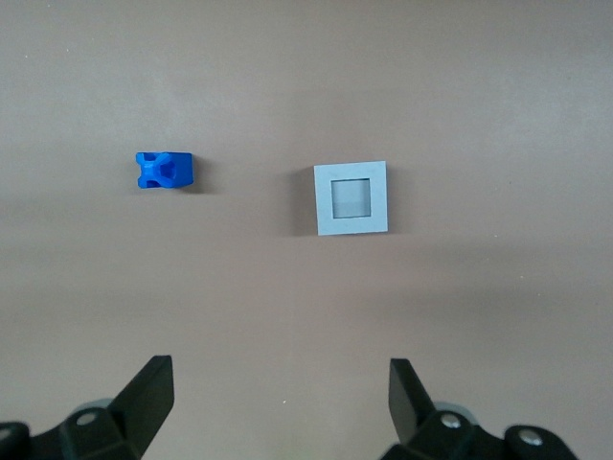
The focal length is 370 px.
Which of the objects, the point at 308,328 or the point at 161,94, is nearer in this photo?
the point at 161,94

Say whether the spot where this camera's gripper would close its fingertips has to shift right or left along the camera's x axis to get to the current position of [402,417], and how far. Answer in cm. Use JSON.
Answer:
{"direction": "right", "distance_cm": 4.0}

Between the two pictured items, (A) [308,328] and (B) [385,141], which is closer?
(B) [385,141]

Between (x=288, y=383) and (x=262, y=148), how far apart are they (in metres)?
0.377

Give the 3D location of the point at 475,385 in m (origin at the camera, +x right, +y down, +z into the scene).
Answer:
(0.267, 0.252, 0.593)

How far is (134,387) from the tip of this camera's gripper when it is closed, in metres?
0.061

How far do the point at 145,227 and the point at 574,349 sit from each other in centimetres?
69.8

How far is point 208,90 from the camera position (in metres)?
0.525

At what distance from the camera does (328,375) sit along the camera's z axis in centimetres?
59.6

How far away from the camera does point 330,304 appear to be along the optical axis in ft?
1.888

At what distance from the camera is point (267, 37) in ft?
1.677

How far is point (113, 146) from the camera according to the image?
54.0cm

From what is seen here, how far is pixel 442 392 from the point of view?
0.597 meters

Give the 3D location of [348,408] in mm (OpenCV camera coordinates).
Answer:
(62, 294, 606)

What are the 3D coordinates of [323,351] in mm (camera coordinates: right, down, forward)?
(20, 193, 589)

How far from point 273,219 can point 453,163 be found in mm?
277

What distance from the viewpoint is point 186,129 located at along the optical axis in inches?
21.04

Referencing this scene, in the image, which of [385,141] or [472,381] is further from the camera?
[472,381]

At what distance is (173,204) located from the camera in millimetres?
554

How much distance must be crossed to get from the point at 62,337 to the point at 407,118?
0.639 metres

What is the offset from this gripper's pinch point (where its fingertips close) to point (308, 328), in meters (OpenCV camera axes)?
(0.007, 0.101, 0.428)

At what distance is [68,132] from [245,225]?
293 millimetres

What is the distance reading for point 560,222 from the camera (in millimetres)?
548

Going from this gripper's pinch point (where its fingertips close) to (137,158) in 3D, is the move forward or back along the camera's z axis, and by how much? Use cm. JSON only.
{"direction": "forward", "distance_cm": 31.2}

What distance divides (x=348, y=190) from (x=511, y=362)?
0.396 meters
